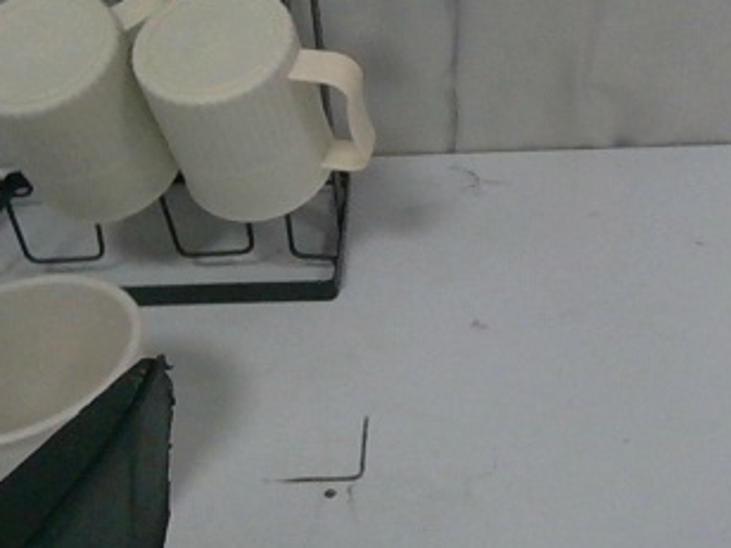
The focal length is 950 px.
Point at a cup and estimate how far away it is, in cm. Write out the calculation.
Location: (229, 79)
Opposite edges: (164, 137), (340, 54)
Apparent span = √((340 - 164)² + (137 - 54)²) = 195 px
True span ≈ 9.0 cm
Depth = focal length × true span / apparent span = 950 × 9.0 / 195 = 43.8 cm
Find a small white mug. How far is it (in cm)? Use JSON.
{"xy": [10, 359], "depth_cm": 39.4}
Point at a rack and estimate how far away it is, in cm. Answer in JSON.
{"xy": [186, 257], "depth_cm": 52.9}
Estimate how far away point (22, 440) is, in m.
0.314
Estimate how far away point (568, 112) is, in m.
0.618
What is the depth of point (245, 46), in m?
0.421
